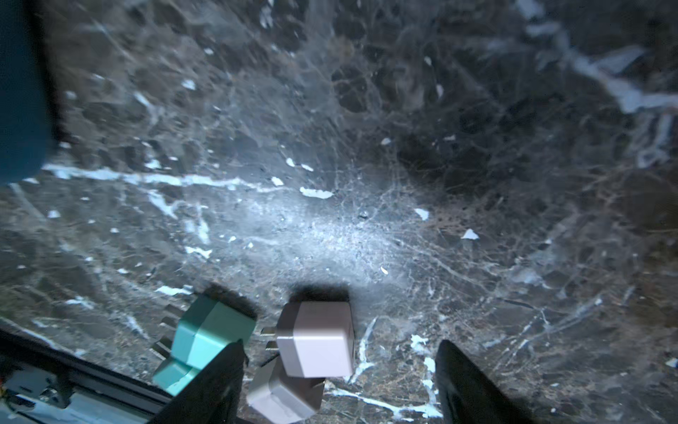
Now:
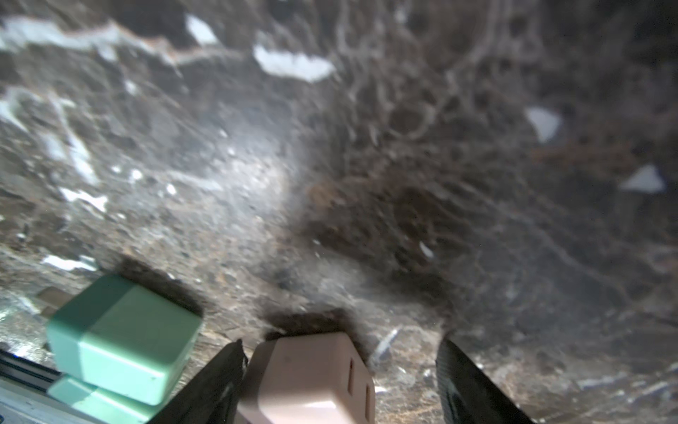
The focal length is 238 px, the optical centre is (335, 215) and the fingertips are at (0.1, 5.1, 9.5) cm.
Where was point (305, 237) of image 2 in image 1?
[321, 267]
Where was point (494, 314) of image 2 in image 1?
[426, 304]
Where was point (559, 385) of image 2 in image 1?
[473, 348]
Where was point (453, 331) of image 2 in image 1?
[407, 317]
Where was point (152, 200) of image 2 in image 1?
[238, 250]
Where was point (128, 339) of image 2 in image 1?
[219, 332]
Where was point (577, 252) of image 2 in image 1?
[455, 267]
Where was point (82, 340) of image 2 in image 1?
[197, 333]
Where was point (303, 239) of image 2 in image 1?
[320, 268]
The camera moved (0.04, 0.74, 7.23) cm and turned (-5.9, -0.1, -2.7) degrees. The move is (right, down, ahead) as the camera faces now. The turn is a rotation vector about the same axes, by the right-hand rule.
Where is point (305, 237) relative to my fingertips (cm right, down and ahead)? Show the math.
Match in image 1: (321, 267)
Lens distortion: small
With the camera's turn undone = (321, 267) rotated by (5.9, 0.1, 2.7) degrees = (320, 241)
Disparity in x = 320 − 305 = 15 px
Pixels from centre = 320 − 335 = -15 px
Depth = (focal length × move right − pixels from centre × move ahead) / disparity = (238 × 0.04 − (-15) × 7.23) / 15 = (9.52 − (-108.45)) / 15 = 117.97 / 15 = 7.9 cm
Right of the camera = (x − centre x) × depth / focal length = (305 − 335) × 7.9 / 238 = -1.0 cm
Down from the camera = (y − centre y) × depth / focal length = (237 − 215) × 7.9 / 238 = 0.7 cm
From the fingertips = (right, down, depth) − fingertips = (-1.0, 0.7, 7.9) − (0.1, 5.1, 9.5) = (-1.1, -4.4, -1.6) cm
Would closing now pinch that exact spot? no
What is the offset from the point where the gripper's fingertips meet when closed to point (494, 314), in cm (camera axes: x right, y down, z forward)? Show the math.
Match in image 1: (426, 304)
Lens distortion: small
With the camera's turn undone = (426, 304) rotated by (5.9, 0.1, 2.7) degrees = (420, 281)
Disparity in x = 420 − 494 = -74 px
Pixels from centre = 420 − 335 = 85 px
Depth = (focal length × move right − pixels from centre × move ahead) / disparity = (238 × 0.04 − 85 × 7.23) / (-74) = (9.52 − 614.55) / (-74) = -605.03 / (-74) = 8.2 cm
Right of the camera ≈ 5.5 cm
Down from the camera ≈ 3.2 cm
From the fingertips = (right, down, depth) − fingertips = (5.5, 3.2, 8.2) − (0.1, 5.1, 9.5) = (5.4, -1.9, -1.3) cm
Would closing now pinch that exact spot? no
